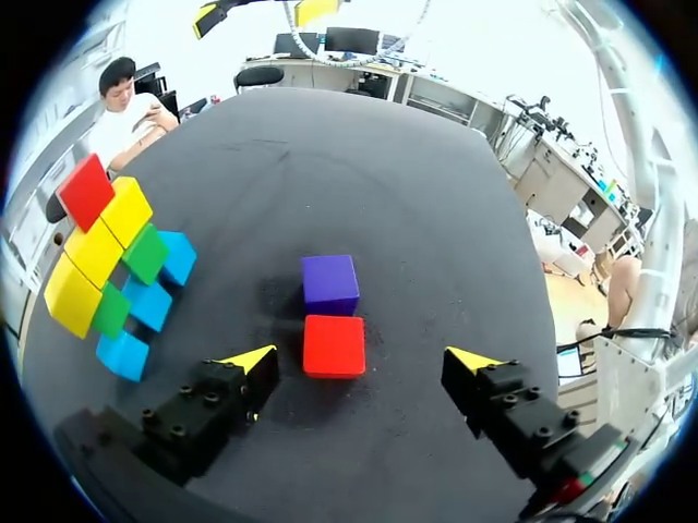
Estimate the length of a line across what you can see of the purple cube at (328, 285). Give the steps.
Real size ≈ 3.2 cm
Edge pixels: (302, 285), (358, 285)
Size in the image = 358 − 302 = 56 px
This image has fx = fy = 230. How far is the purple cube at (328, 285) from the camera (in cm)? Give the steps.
Depth = focal length × real size ÷ size in the image = 230 × 3.2 ÷ 56 = 13.1 cm
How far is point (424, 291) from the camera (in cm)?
17.3
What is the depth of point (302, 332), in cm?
14.0
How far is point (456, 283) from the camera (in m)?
0.182
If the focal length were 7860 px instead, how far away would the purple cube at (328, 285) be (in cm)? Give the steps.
Depth = focal length × real size ÷ size in the image = 7860 × 3.2 ÷ 56 = 449.1 cm
